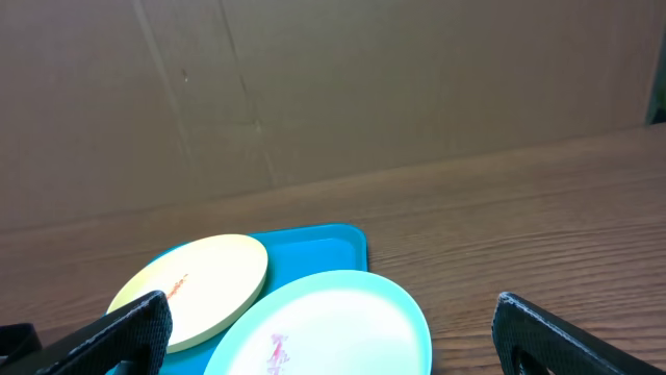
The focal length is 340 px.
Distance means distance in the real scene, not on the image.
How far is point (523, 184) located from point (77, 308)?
2.060 ft

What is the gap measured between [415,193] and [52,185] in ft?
2.369

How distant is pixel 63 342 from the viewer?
0.064 metres

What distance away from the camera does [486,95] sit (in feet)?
1.841

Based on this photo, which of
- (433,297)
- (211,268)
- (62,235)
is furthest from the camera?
(62,235)

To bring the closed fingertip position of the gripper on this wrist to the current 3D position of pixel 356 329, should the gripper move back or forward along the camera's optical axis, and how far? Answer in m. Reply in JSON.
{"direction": "forward", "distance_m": 0.214}

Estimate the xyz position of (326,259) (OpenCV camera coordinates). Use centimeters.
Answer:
(-0.5, 9.0, 41.5)

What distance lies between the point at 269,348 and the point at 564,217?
36.4 centimetres

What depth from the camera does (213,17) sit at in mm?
539

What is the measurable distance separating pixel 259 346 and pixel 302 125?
389 millimetres

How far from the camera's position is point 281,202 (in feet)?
1.946

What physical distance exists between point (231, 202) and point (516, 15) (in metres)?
0.568

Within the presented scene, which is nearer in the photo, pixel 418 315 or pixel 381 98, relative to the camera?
pixel 418 315

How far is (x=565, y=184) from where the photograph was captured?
45.9 cm

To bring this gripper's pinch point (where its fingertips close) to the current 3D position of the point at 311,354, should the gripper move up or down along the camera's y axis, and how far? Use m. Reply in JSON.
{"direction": "down", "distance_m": 0.113}

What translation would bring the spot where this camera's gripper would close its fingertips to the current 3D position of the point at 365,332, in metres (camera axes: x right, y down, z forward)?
(0.032, 0.097, 0.208)

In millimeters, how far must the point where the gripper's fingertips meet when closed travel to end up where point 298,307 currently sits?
261

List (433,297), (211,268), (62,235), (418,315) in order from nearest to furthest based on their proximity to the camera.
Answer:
(418,315)
(433,297)
(211,268)
(62,235)

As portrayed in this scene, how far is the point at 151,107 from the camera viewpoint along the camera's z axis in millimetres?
607

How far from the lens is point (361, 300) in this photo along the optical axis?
0.334 metres

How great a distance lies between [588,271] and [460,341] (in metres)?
0.149

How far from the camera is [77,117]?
623 millimetres

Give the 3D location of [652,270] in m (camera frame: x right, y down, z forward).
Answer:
(0.293, 0.076, 0.303)

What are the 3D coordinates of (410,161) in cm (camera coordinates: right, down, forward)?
(14.7, -4.4, 61.6)

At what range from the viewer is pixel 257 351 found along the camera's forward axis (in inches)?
11.98

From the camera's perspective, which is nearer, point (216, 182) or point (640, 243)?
point (640, 243)

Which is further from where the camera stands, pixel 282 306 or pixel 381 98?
pixel 381 98
